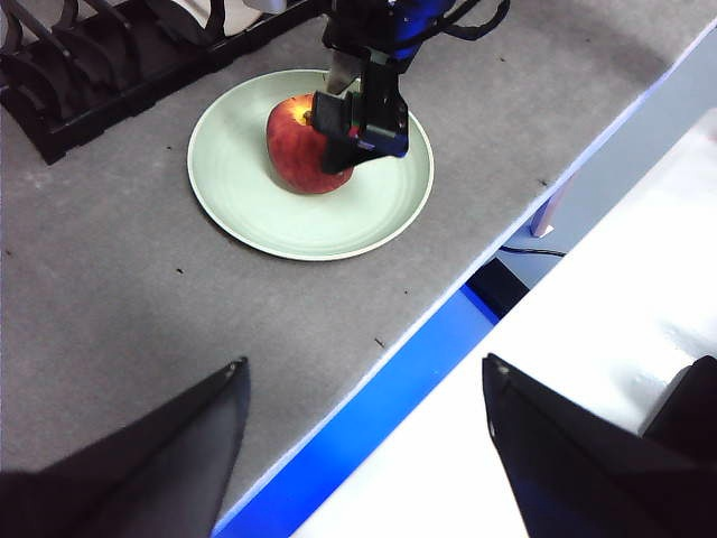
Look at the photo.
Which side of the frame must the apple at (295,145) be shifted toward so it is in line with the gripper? Right.
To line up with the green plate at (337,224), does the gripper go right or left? Left.
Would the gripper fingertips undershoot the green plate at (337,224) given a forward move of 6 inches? Yes.
